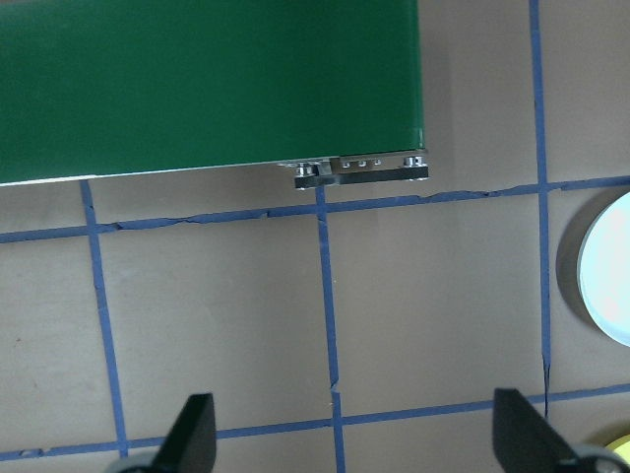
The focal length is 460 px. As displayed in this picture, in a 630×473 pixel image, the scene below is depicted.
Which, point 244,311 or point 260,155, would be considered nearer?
point 260,155

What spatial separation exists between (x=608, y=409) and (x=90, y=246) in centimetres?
60.9

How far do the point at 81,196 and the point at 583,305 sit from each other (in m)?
0.555

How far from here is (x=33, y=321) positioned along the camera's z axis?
0.483 m

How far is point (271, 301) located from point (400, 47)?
281mm

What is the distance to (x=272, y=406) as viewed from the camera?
0.507 m

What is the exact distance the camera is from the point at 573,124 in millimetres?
483

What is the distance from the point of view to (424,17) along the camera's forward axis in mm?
463

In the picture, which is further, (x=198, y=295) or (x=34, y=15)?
(x=198, y=295)

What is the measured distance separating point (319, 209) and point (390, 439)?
27.5 centimetres

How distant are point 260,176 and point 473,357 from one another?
30.9 cm

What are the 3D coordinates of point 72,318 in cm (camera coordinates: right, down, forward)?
(-26.3, 8.8, 48.4)

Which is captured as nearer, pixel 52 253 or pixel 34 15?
pixel 34 15

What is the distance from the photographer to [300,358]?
1.646ft

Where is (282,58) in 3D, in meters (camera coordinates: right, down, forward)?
(-0.032, -0.153, 0.393)

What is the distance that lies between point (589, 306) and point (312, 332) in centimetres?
30.1

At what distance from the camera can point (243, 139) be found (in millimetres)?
398

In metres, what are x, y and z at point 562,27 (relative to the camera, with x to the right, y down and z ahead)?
(0.253, -0.217, 0.470)

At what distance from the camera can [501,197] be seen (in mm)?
489

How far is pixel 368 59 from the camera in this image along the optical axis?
1.301 ft

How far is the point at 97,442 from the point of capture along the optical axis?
503mm
